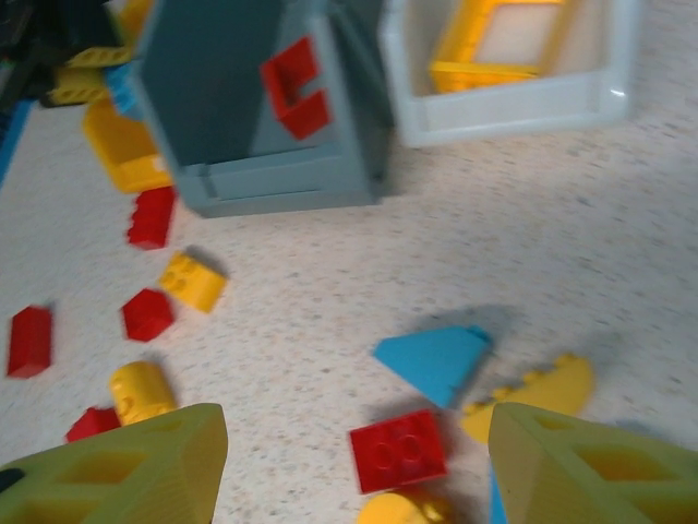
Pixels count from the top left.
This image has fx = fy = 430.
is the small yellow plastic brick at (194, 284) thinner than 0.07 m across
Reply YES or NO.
YES
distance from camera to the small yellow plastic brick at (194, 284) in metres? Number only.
0.328
